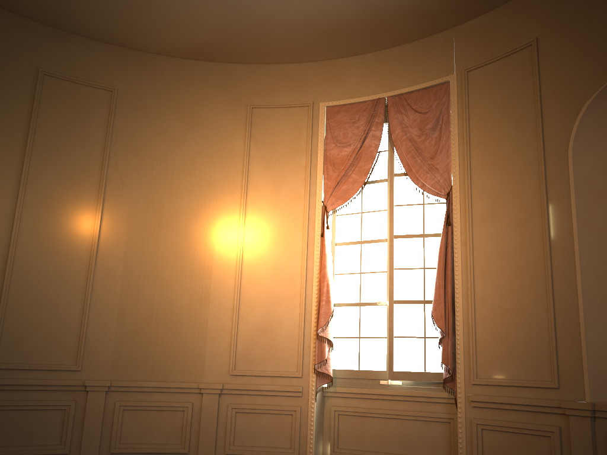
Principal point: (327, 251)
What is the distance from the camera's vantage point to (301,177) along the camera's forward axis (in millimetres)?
5362

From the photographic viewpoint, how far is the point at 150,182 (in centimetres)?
529

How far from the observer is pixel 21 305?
15.2 feet

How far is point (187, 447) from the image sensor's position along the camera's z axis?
190 inches

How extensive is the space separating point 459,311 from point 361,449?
1.59m

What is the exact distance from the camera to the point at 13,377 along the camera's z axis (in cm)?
452

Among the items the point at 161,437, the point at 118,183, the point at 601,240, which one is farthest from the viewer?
the point at 118,183

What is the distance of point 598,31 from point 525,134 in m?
0.88

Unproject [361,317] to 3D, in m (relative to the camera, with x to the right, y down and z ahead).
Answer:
(0.32, 0.64, 5.10)

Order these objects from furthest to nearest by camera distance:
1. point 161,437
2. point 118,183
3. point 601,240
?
1. point 118,183
2. point 161,437
3. point 601,240

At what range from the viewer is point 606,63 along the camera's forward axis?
3.81 meters

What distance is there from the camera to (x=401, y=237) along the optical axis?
4972 mm

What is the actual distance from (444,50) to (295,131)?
65.7 inches

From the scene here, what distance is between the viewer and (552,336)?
12.5 feet

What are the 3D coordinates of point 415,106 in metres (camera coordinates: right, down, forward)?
(0.85, -1.39, 5.05)

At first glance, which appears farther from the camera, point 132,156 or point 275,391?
point 132,156

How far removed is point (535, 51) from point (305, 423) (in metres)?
3.78

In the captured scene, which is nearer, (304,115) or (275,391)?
(275,391)

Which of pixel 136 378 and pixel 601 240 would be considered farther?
pixel 136 378

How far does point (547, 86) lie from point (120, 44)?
13.7ft

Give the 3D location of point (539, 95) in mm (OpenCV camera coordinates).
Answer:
(1703, -1255, 4223)

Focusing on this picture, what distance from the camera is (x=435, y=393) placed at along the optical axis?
4.59 meters

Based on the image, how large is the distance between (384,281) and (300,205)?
44.8 inches
